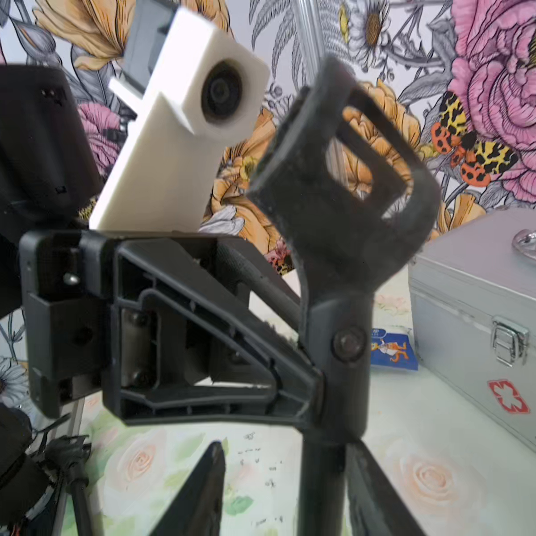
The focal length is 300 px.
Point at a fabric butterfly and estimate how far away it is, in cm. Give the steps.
Pixel: (484, 159)
Opposite edges: (439, 118), (497, 174)
Size in pixels = √((497 − 439)² + (174 − 118)²) = 81 px
Real size ≈ 13.0 cm
Depth = focal length × real size ÷ size in pixels = 300 × 13.0 ÷ 81 = 48.1 cm
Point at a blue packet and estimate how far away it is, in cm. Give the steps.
Pixel: (392, 352)
Opposite edges: (392, 367), (397, 333)
Size in pixels = √((397 − 392)² + (367 − 333)²) = 34 px
Real size ≈ 4.6 cm
Depth = focal length × real size ÷ size in pixels = 300 × 4.6 ÷ 34 = 40.6 cm
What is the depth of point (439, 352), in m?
0.37
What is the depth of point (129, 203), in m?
0.13
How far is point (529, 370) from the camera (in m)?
0.26
